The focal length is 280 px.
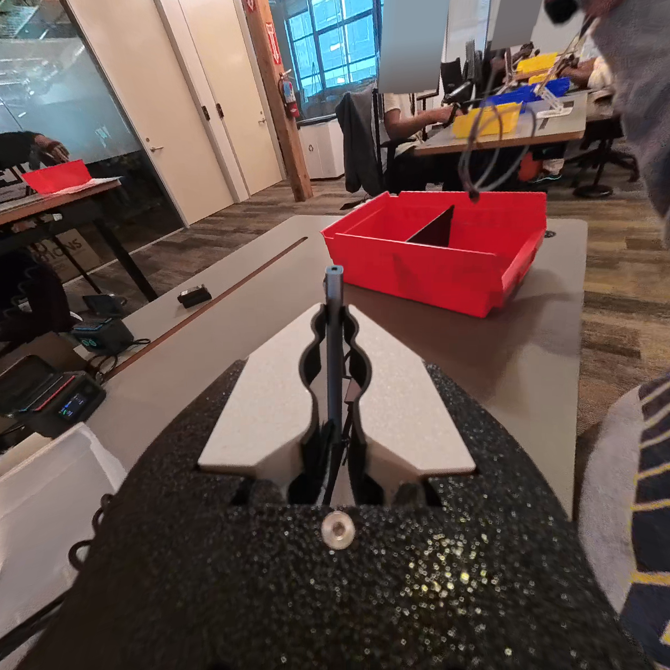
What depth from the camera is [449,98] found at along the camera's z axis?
1.874 metres

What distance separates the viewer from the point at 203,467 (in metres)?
0.063

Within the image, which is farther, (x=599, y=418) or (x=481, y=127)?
(x=481, y=127)

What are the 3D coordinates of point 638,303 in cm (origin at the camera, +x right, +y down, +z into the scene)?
(140.9, -14.7, 130.7)

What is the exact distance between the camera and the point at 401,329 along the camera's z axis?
407 millimetres

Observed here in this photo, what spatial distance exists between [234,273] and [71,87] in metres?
3.838

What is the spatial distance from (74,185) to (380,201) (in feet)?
5.814

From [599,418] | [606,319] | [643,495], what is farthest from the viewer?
[606,319]

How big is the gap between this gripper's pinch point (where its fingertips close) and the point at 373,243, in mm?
297

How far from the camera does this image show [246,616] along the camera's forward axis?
40 millimetres

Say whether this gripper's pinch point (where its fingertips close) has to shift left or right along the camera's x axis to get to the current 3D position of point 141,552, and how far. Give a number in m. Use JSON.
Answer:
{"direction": "left", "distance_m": 0.035}

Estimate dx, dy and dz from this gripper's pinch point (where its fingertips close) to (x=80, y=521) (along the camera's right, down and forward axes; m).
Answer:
(-0.251, 0.200, 0.125)

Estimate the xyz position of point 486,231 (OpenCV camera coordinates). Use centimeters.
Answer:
(26.9, -18.2, 49.7)

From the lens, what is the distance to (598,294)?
1.399m

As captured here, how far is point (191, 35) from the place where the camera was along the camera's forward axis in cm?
337.6

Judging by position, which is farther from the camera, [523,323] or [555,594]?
[523,323]

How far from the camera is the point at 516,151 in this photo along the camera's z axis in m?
1.512

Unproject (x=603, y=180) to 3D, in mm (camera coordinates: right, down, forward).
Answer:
(2344, -1351, 2453)

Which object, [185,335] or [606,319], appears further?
[606,319]

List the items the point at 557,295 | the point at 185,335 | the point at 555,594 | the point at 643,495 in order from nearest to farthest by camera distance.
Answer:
the point at 555,594, the point at 643,495, the point at 557,295, the point at 185,335

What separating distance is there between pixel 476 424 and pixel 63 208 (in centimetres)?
184.4

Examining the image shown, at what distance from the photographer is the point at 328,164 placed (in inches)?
167.80

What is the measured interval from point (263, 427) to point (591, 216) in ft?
9.186

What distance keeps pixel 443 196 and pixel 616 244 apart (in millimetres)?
1928

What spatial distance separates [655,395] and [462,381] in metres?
0.146

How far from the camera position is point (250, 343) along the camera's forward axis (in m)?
0.451

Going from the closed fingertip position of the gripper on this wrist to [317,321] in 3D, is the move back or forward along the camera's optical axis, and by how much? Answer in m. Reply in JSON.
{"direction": "back", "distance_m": 0.034}
